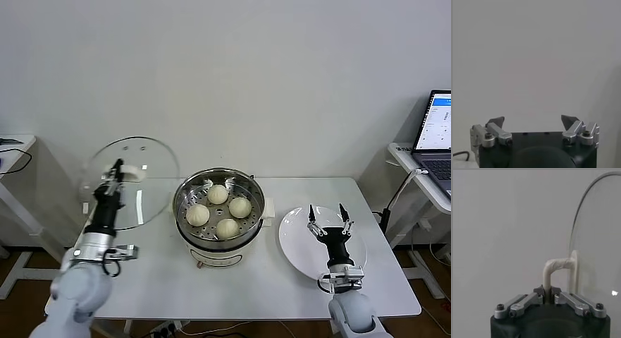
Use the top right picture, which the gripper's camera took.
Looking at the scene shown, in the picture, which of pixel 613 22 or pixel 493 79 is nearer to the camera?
pixel 493 79

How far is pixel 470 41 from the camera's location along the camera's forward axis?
563mm

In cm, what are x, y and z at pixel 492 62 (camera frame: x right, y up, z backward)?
(-17.2, 8.2, -56.6)

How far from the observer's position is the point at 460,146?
1.712 ft

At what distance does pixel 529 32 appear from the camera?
0.59m

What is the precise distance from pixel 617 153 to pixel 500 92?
513mm

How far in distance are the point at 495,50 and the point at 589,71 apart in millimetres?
382

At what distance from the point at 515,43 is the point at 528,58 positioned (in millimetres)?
76

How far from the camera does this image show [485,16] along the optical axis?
0.58 metres

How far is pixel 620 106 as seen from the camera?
61.6 centimetres

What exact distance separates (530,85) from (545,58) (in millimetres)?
122

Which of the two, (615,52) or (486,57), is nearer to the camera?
(486,57)

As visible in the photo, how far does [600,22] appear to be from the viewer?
640 millimetres

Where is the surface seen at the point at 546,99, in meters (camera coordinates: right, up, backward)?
(0.035, -0.060, -0.579)

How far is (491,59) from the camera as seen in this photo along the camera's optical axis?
0.57 m

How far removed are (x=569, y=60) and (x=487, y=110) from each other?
0.37m

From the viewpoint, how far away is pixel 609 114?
0.61 metres

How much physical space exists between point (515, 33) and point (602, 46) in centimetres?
35.8

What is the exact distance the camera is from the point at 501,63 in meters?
0.57

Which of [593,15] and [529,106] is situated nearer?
[529,106]

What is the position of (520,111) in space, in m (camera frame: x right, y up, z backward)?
(-0.064, -0.102, -0.563)
